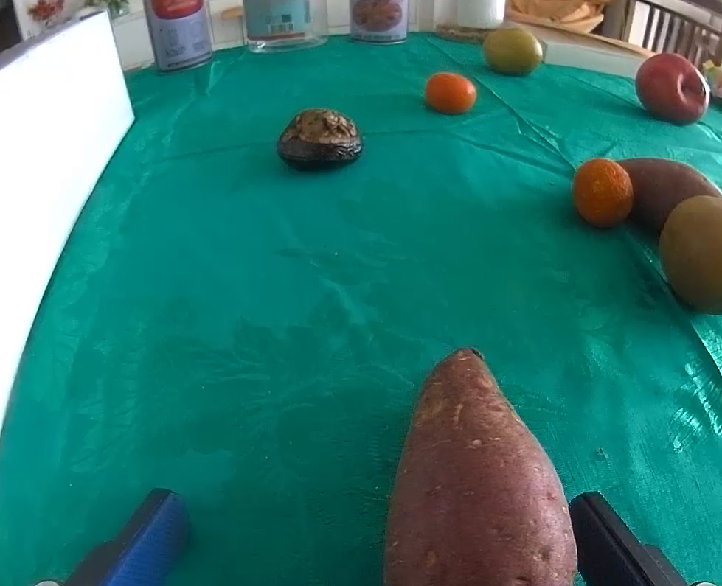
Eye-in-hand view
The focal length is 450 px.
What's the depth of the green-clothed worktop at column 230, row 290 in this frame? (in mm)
167 mm.
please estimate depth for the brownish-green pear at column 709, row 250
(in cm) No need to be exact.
13 cm.
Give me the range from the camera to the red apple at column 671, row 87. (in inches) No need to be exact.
12 in.
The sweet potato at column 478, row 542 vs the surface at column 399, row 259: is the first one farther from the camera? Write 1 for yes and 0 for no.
0
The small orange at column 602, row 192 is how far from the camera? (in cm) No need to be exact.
18 cm.
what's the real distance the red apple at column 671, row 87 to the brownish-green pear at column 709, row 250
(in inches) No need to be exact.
10 in.
